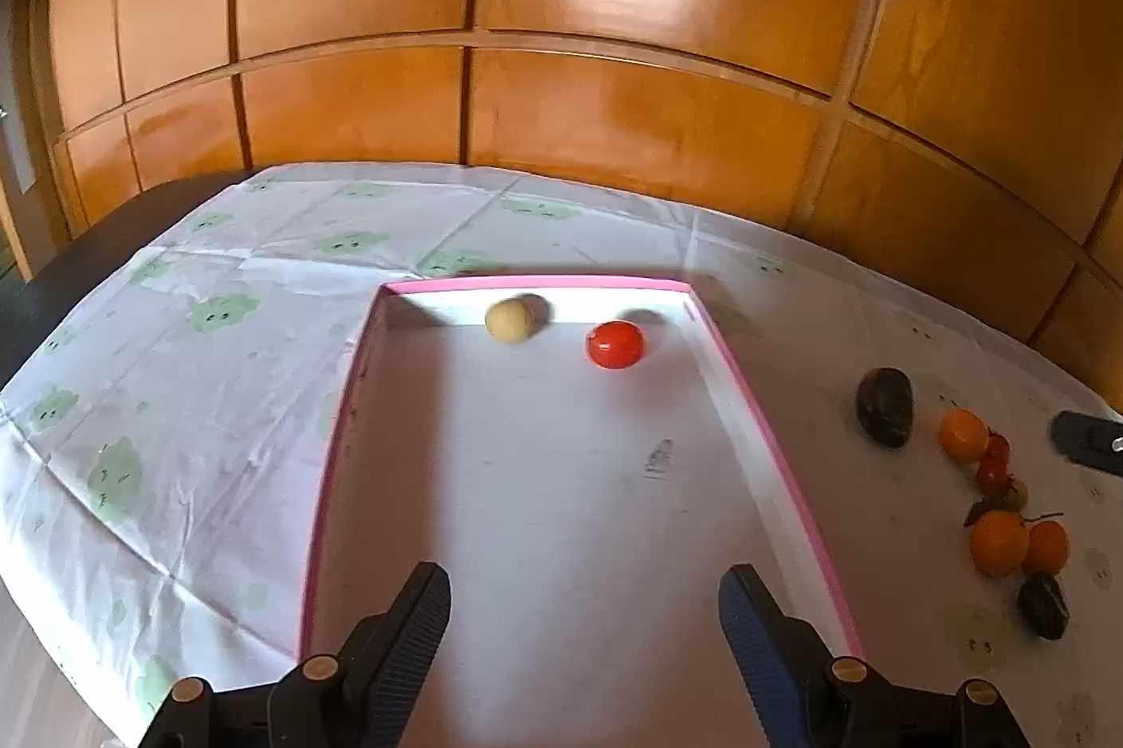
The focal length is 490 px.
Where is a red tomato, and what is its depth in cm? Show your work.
Position in the image: (615, 346)
Endpoints: (587, 344), (643, 344)
Size in pixels = 643 − 587 = 56 px
Actual size ≈ 3.1 cm
Depth = focal length × actual size ÷ size in pixels = 490 × 3.1 ÷ 56 = 27.1 cm
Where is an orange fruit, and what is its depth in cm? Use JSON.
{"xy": [965, 435], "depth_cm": 26.4}
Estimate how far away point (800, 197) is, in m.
0.445
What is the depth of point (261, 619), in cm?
15.7
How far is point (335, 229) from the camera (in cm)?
36.5
